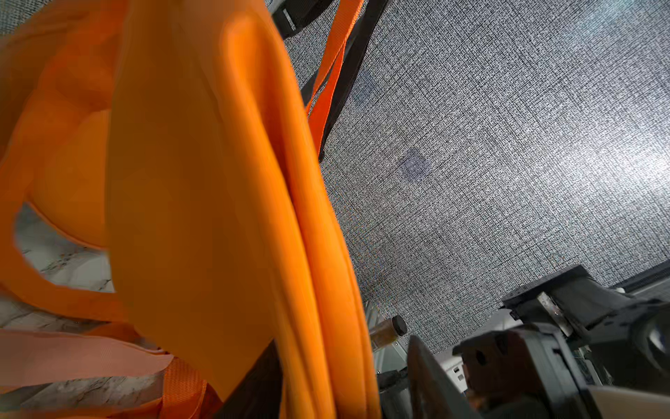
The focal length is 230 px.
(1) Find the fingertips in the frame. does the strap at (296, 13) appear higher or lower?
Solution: higher
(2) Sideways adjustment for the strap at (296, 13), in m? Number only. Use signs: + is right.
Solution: -0.044
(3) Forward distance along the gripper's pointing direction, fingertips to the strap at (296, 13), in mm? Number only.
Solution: 221
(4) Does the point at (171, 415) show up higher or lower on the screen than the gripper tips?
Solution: lower
